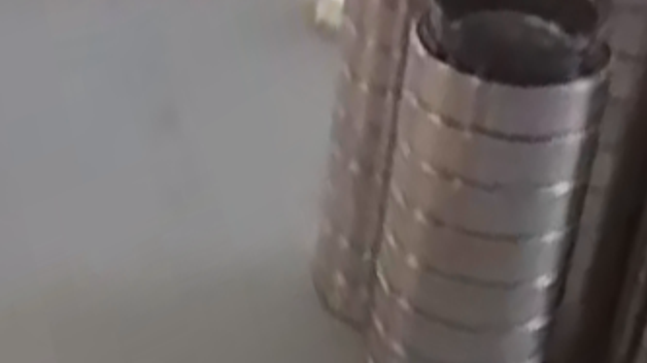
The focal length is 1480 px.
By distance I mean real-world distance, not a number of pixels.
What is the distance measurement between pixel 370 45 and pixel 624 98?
0.329 feet

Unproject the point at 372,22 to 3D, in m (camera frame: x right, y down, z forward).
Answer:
(0.019, -0.062, 0.578)

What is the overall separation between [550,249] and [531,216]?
0.059ft

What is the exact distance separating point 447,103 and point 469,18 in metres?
0.03

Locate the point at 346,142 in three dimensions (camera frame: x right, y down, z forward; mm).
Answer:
(10, -16, 620)

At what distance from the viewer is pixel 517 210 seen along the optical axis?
50.7cm

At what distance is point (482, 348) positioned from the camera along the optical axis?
541 mm

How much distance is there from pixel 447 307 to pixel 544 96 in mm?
91

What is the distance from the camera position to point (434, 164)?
0.52m

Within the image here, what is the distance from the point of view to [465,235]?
1.706ft

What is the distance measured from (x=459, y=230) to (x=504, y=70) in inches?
2.44

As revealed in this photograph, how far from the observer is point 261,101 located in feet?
3.13

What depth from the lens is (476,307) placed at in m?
0.53

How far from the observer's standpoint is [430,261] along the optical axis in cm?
52.8

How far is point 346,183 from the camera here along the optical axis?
631 mm

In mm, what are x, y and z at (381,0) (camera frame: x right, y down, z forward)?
(23, -70, 573)

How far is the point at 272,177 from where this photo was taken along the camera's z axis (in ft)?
3.23

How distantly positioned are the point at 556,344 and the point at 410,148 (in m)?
0.14
